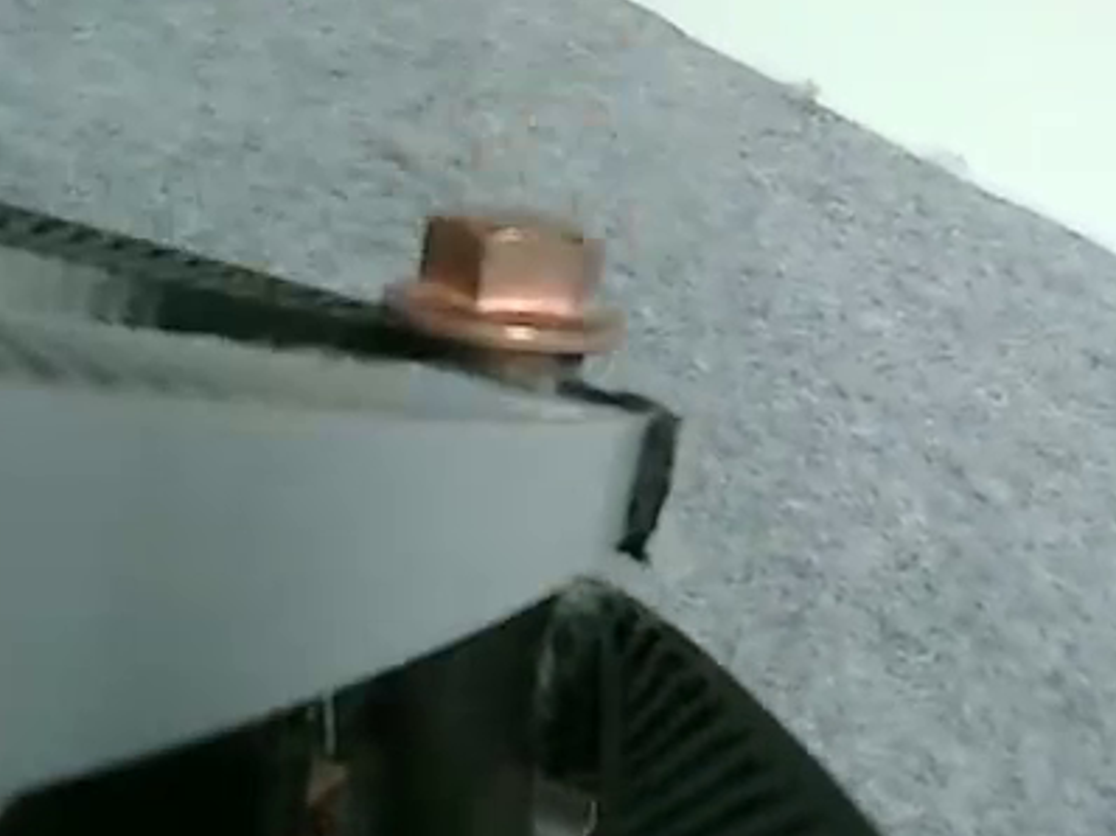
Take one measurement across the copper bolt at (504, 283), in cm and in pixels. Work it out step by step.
Physical span: about 1.1 cm
Edges: (504, 214), (504, 352)
Span in the image = 352 - 214 = 138 px
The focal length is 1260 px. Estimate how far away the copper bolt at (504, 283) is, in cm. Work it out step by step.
Distance = focal length * physical span / span in the image = 1260 * 1.1 / 138 = 10.0 cm
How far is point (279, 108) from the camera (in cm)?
40.6
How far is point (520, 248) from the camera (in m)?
0.096
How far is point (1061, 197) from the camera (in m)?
0.455
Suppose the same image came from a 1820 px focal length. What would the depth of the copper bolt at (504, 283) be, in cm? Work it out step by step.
Distance = focal length * physical span / span in the image = 1820 * 1.1 / 138 = 14.5 cm
